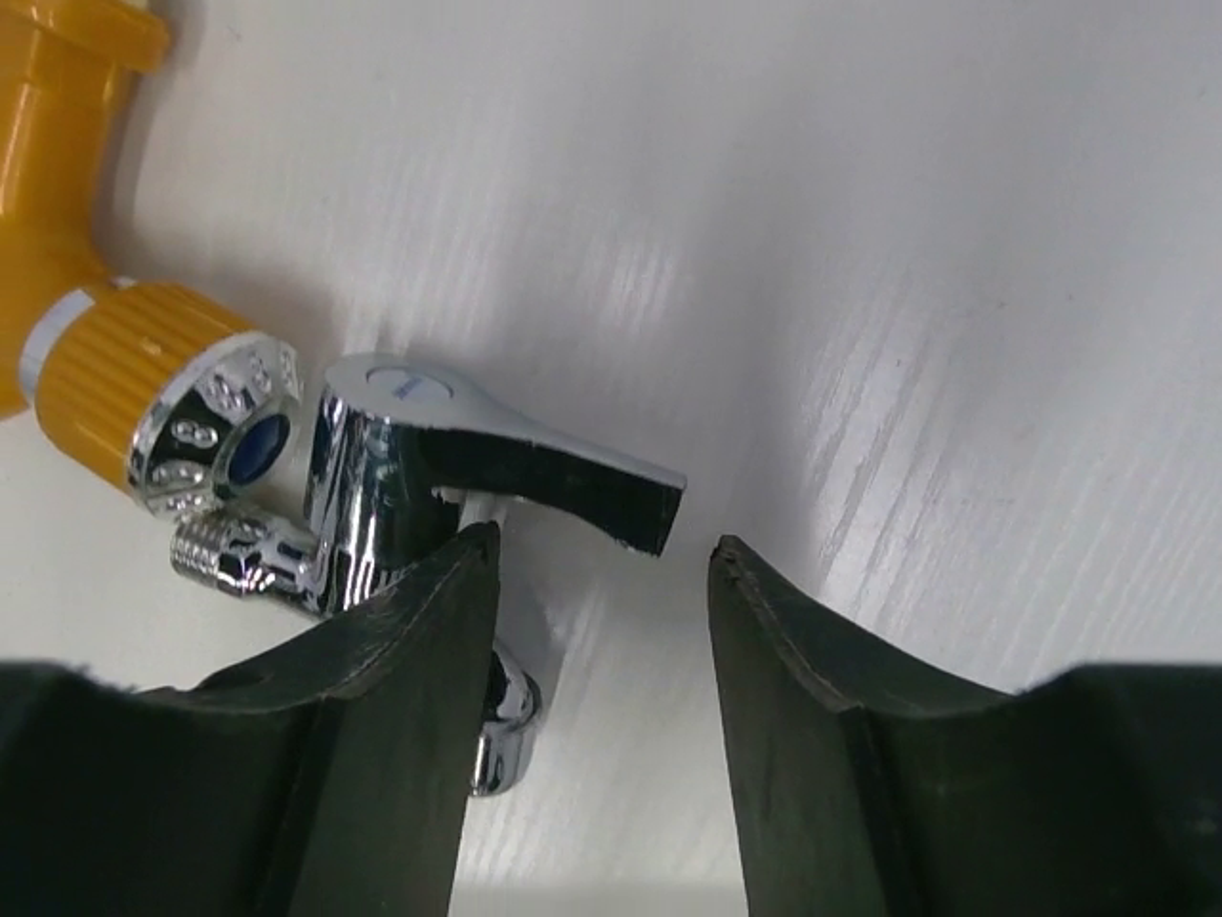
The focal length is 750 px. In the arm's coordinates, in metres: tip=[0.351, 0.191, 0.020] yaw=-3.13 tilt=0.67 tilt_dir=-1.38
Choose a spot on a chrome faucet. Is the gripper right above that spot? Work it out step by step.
Chrome faucet: at (413, 440)
Where the gripper would land: (605, 536)
Error right in the image ≈ -0.028 m
Error up in the image ≈ 0.025 m
Image right, in the arm's axes = (cos(yaw), sin(yaw)) = (cos(-3.13), sin(-3.13)) = (-1.000, -0.012)
Image up, in the arm's axes = (-sin(yaw), cos(yaw)) = (0.012, -1.000)
Move = error right · image right + error up · image up = -0.028 · (-1.000, -0.012) + 0.025 · (0.012, -1.000) = (0.028, -0.025) m
Target = tip + move = (0.351, 0.191) + (0.028, -0.025) = (0.379, 0.166) m
Length of the move = √(0.028² + (-0.025)²) = 0.038 m
Lined up (within 0.02 m)? 0.038 ≥ 0.02, so no
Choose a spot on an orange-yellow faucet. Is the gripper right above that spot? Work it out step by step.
Orange-yellow faucet: at (146, 381)
Where the gripper would land: (605, 536)
Error right in the image ≈ -0.071 m
Error up in the image ≈ 0.035 m
Image right, in the arm's axes = (cos(yaw), sin(yaw)) = (cos(-3.13), sin(-3.13)) = (-1.000, -0.012)
Image up, in the arm's axes = (-sin(yaw), cos(yaw)) = (0.012, -1.000)
Move = error right · image right + error up · image up = -0.071 · (-1.000, -0.012) + 0.035 · (0.012, -1.000) = (0.071, -0.034) m
Target = tip + move = (0.351, 0.191) + (0.071, -0.034) = (0.422, 0.157) m
Length of the move = √(0.071² + (-0.034)²) = 0.079 m
Lined up (within 0.02 m)? 0.079 ≥ 0.02, so no
